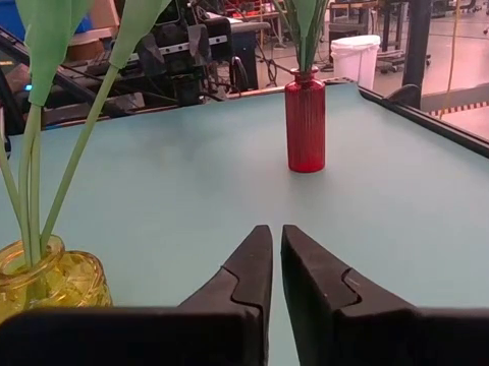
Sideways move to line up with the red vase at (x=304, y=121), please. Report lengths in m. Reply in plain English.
The lateral offset of the red vase at (x=304, y=121) from the gripper fingertips is 0.06 m to the right.
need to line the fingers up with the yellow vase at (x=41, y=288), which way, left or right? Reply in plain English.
In this image, the yellow vase at (x=41, y=288) sits on the gripper's left.
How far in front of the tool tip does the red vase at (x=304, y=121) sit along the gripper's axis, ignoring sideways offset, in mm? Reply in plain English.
Only counting the approach direction, the red vase at (x=304, y=121) is forward of the fingertip plane by 335 mm.
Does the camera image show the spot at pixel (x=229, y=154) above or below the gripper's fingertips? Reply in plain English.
The spot at pixel (x=229, y=154) appears above the gripper's fingertips in the camera image.
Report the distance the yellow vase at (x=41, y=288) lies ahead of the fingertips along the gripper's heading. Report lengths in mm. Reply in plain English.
Only counting the approach direction, the yellow vase at (x=41, y=288) is forward of the fingertip plane by 52 mm.
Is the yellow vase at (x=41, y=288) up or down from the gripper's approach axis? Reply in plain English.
In the gripper's own frame, the vertical direction toward the yellow vase at (x=41, y=288) is down.
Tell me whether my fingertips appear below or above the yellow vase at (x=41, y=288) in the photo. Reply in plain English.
The fingertips appear above the yellow vase at (x=41, y=288) in the photo.
